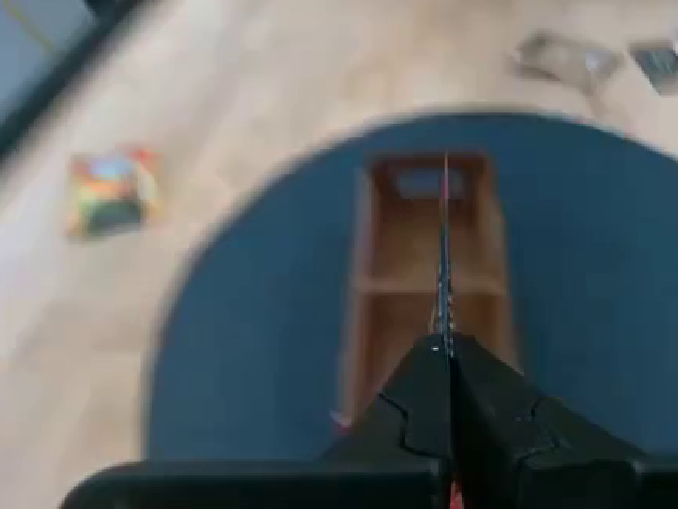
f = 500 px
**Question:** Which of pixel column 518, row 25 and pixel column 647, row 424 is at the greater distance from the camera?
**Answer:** pixel column 518, row 25

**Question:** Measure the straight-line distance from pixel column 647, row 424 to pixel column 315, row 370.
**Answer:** ~6.8 in

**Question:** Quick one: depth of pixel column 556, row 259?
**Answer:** ~11.5 in

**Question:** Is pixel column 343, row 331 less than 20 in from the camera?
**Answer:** yep

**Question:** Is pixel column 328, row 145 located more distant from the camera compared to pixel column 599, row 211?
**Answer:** yep

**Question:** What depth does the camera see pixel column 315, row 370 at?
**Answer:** ~11.0 in

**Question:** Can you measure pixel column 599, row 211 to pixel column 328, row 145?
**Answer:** ~7.8 in

